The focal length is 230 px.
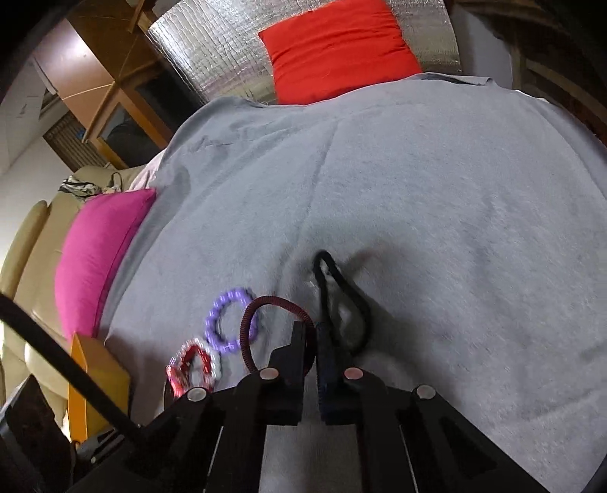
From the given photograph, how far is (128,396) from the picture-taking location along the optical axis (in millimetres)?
190

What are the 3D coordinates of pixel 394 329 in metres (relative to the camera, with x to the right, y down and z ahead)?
(0.051, 0.037, 0.127)

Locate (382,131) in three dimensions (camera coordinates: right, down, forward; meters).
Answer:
(0.092, -0.166, 0.240)

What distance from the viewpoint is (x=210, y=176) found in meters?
0.385

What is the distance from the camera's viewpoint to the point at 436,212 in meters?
0.154

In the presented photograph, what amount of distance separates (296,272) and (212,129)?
1.481ft

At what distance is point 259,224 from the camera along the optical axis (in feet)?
0.776

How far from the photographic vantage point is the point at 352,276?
15.7 cm

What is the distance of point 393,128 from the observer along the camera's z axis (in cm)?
23.6

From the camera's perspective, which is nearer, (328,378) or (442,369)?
(328,378)

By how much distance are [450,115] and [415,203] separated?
0.603 ft

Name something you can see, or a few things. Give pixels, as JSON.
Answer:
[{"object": "pink cushion", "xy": [99, 258]}, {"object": "dark red band", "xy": [262, 303]}]

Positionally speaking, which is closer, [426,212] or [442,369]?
[442,369]

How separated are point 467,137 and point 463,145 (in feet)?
0.064

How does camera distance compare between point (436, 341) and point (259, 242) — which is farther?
point (259, 242)

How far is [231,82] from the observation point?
65.3 cm

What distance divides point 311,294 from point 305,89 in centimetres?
56.6

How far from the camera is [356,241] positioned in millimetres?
172
